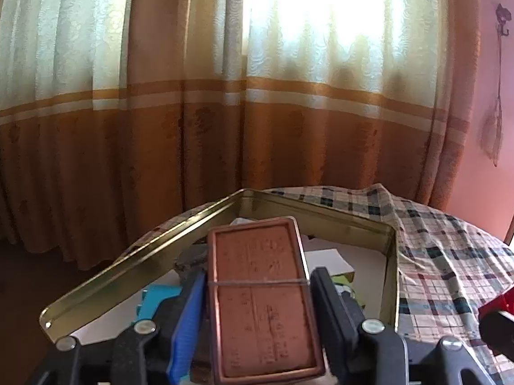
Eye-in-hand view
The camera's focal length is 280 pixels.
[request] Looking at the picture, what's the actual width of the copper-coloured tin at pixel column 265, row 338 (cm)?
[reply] About 4.0 cm.
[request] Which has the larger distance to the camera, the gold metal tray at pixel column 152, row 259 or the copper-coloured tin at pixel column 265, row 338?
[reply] I think the gold metal tray.
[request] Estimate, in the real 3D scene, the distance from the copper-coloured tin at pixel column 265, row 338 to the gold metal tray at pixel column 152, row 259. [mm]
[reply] It comes to 163 mm.
